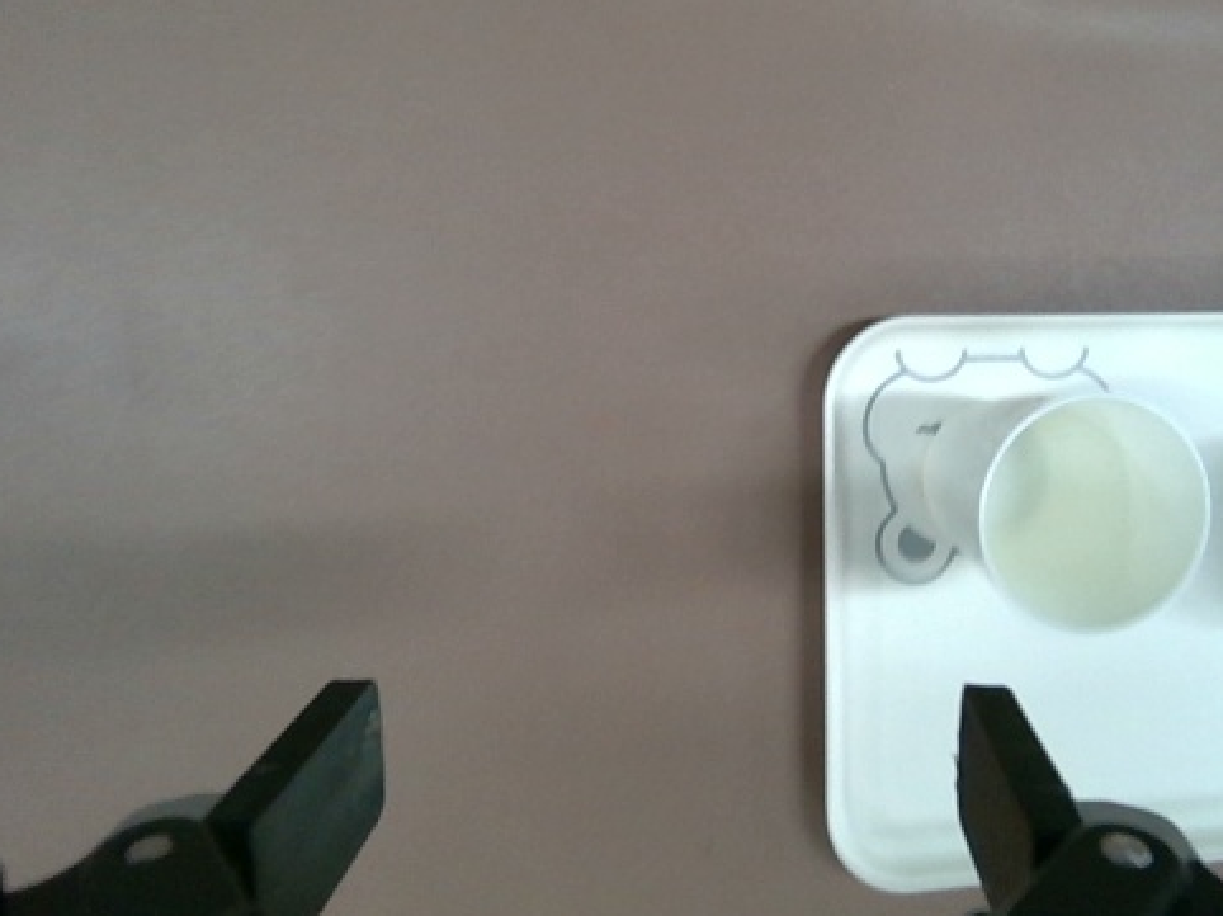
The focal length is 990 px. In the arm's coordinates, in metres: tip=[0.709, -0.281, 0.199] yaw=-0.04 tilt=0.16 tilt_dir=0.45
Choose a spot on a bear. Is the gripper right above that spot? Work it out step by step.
Bear: pixel (912, 551)
Where the gripper would land: (628, 525)
Gap right in the picture ~ 0.109 m
Gap up in the picture ~ -0.015 m
Picture right, in the arm's axes = (cos(yaw), sin(yaw)) = (cos(-0.04), sin(-0.04)) = (0.999, -0.040)
Picture up, in the arm's axes = (-sin(yaw), cos(yaw)) = (0.040, 0.999)
Move = gap right * picture right + gap up * picture up = 0.109 * (0.999, -0.040) + (-0.015) * (0.040, 0.999) = (0.108, -0.019) m
Goal = tip + move = (0.709, -0.281) + (0.108, -0.019) = (0.817, -0.300) m
Distance to move = sqrt(0.108**2 + (-0.019)**2) = 0.110 m
Lined up (within 0.02 m)? 0.110 >= 0.02, so no
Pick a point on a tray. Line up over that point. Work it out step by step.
Tray: pixel (1183, 787)
Where the gripper would land: (628, 525)
Gap right in the picture ~ 0.224 m
Gap up in the picture ~ -0.118 m
Picture right, in the arm's axes = (cos(yaw), sin(yaw)) = (cos(-0.04), sin(-0.04)) = (0.999, -0.040)
Picture up, in the arm's axes = (-sin(yaw), cos(yaw)) = (0.040, 0.999)
Move = gap right * picture right + gap up * picture up = 0.224 * (0.999, -0.040) + (-0.118) * (0.040, 0.999) = (0.219, -0.127) m
Goal = tip + move = (0.709, -0.281) + (0.219, -0.127) = (0.928, -0.408) m
Distance to move = sqrt(0.219**2 + (-0.127)**2) = 0.253 m
Lined up before moving (within 0.02 m)? 0.253 >= 0.02, so no
